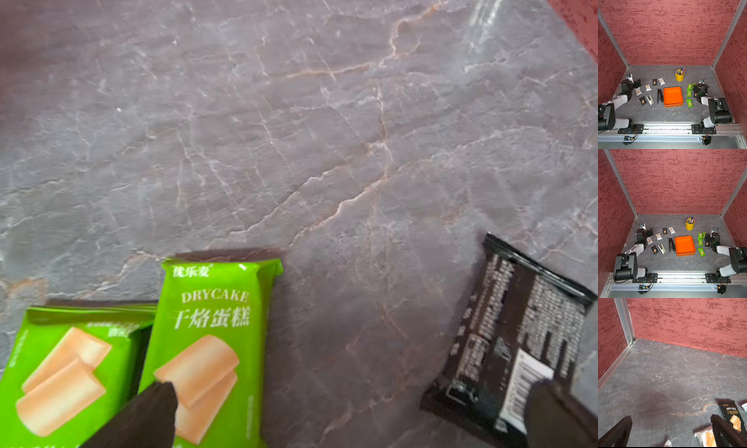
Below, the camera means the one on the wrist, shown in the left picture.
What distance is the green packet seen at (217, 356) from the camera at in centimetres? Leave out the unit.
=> 14.1
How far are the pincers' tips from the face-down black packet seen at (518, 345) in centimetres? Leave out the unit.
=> 9.0
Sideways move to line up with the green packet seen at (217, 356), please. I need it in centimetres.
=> 4.9 to the left
